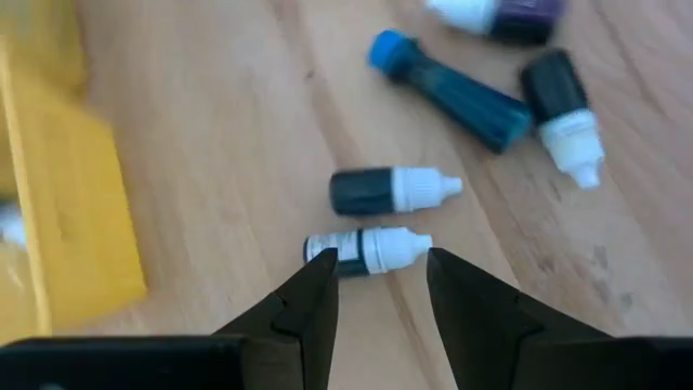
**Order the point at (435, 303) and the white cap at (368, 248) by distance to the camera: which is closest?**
The point at (435, 303).

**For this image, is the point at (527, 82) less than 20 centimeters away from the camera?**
Yes.

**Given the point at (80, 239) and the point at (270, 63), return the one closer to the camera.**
The point at (80, 239).

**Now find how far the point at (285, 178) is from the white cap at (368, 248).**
5.3 centimeters.

